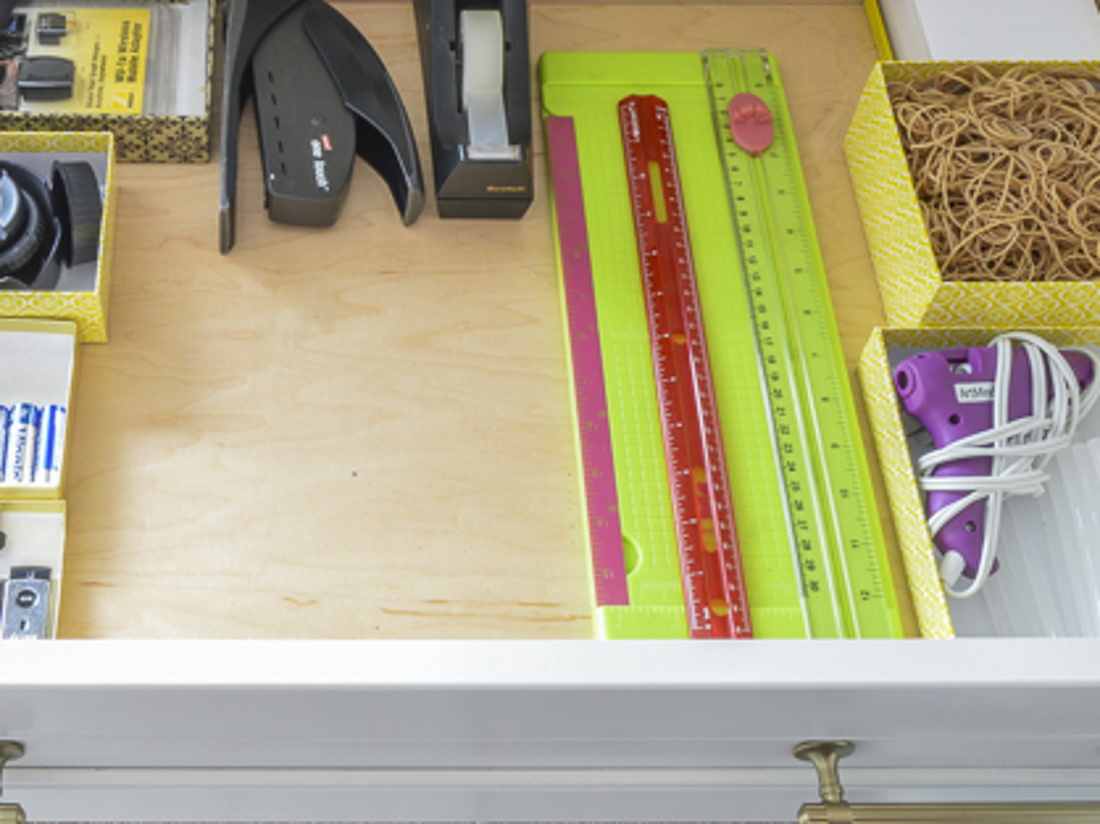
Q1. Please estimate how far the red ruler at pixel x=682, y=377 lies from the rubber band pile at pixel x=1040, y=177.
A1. ~21.6cm

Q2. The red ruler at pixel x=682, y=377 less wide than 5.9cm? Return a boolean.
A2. true

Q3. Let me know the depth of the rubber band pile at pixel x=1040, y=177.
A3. ~85.1cm

